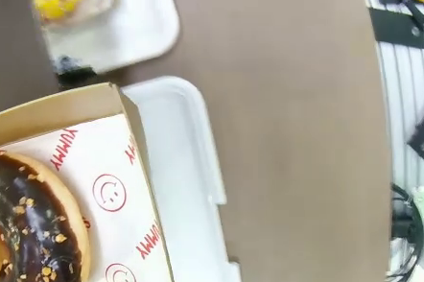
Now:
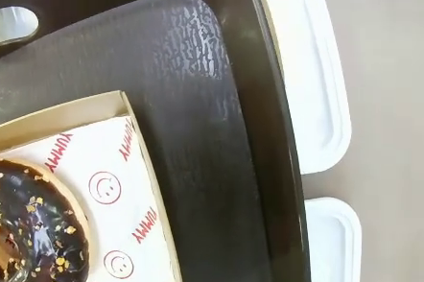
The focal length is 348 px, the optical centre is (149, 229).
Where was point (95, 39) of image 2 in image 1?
out of view
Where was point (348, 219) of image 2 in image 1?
[193, 93]
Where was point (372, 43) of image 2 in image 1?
out of view
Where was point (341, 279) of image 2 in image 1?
[203, 154]
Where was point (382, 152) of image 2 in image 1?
[225, 39]
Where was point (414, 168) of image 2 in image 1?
[262, 51]
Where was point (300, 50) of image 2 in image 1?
out of view
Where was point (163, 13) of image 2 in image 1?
out of view
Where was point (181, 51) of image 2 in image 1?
out of view
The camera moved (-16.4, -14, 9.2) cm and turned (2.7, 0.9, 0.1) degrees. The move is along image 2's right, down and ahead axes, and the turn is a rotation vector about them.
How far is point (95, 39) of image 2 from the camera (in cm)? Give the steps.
Match in image 1: out of view, so can't triangulate
Depth by eye ≈ 14.2 cm
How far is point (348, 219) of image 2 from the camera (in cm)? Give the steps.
Match in image 1: (193, 93)
Lens distortion: too large to triangulate
Depth by eye ≈ 33.0 cm
